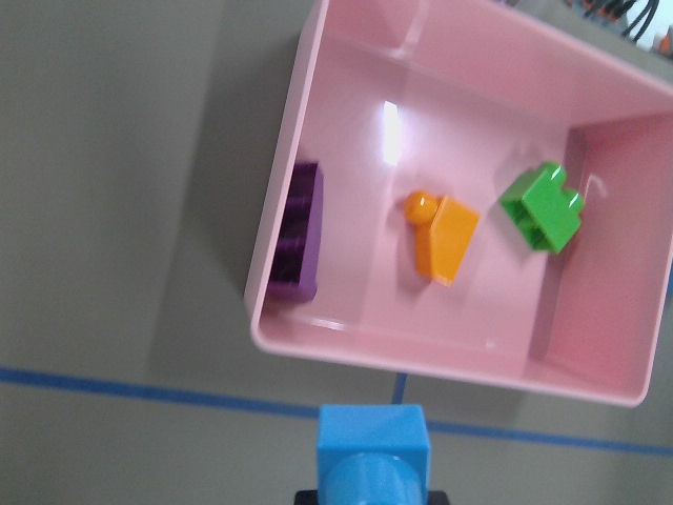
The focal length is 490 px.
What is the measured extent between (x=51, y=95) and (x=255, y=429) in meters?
0.297

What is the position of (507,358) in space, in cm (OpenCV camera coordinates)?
(16.1, 9.7, 46.4)

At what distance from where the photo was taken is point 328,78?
0.418 metres

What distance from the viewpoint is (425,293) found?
1.455 ft

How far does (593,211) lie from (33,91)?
0.485 m

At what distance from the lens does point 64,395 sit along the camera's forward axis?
1.156ft

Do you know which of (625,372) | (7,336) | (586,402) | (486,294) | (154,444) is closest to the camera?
(7,336)

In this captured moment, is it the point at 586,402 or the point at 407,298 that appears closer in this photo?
the point at 407,298

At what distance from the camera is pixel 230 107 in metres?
0.396

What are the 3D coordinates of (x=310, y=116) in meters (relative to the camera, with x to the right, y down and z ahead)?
(-0.022, -0.117, 0.411)

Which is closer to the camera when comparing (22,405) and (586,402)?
(22,405)

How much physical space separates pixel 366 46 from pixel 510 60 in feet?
0.400

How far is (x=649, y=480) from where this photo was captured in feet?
1.729

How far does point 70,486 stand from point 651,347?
0.450 metres

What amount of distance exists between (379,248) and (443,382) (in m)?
0.138

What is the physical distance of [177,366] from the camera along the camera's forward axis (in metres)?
0.377

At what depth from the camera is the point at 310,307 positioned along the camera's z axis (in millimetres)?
410

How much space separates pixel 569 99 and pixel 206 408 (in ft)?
1.351

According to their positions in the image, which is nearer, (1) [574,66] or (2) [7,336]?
(2) [7,336]

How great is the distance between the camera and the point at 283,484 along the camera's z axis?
1.314 feet

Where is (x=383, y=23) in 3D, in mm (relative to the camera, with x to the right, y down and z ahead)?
(37, -186, 393)

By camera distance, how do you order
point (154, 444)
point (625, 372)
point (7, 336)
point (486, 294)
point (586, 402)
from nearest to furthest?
point (7, 336) → point (154, 444) → point (625, 372) → point (486, 294) → point (586, 402)

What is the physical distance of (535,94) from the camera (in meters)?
0.446
